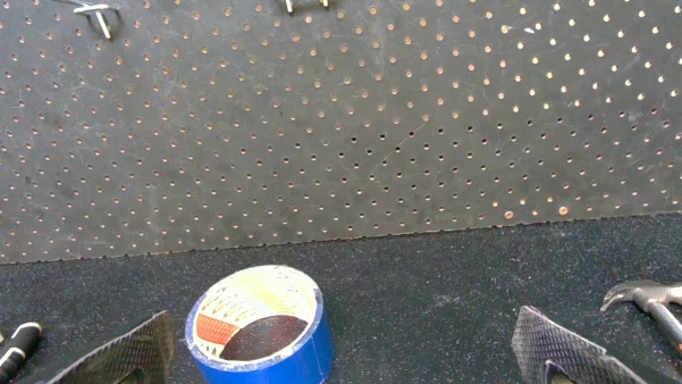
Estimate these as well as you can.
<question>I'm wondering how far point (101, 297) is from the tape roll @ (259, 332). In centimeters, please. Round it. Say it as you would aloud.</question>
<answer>eighteen centimetres</answer>
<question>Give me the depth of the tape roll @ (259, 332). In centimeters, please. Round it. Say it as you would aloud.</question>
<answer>twenty-nine centimetres</answer>
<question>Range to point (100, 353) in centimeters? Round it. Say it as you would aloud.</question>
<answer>seven centimetres</answer>
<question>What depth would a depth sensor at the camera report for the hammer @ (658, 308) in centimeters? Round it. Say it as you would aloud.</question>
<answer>twenty-five centimetres</answer>
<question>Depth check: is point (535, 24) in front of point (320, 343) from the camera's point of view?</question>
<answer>no</answer>
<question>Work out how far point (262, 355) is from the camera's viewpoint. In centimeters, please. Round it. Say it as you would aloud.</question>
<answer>twenty-seven centimetres</answer>
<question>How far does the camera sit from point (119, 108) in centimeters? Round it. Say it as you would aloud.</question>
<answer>thirty-four centimetres</answer>
